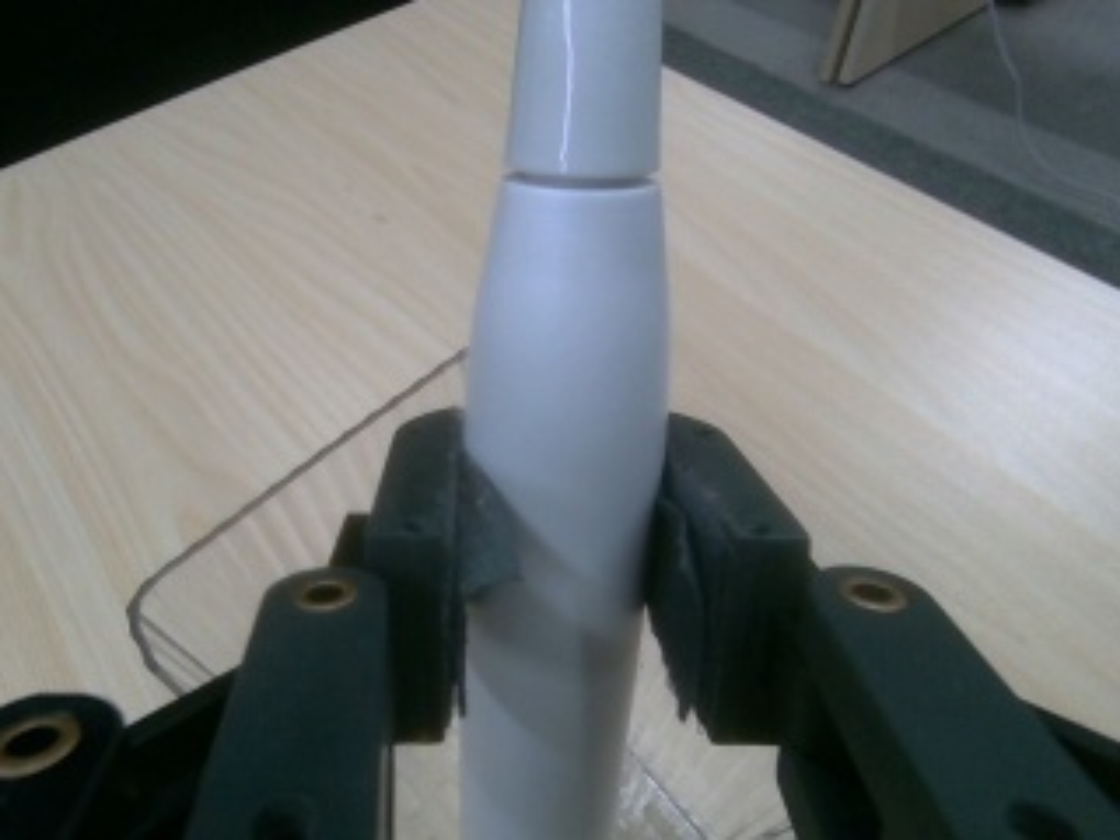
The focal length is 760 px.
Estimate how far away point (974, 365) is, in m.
0.299
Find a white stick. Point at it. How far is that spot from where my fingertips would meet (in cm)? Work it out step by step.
Where the fingertips would meet: pixel (541, 464), depth ≈ 11.2 cm
White stick: pixel (568, 358), depth ≈ 8.2 cm
Ahead = object depth - fingertip depth = 8.2 - 11.2 = -3.0 cm
Right of the fingertips ≈ 0.1 cm
Down from the fingertips ≈ -1.3 cm
Straight-line distance = √(ahead² + right² + down²) = √((-3.0)² + 0.1² + (-1.3)²) = 3.3 cm
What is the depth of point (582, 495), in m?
0.086
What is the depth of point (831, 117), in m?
1.544
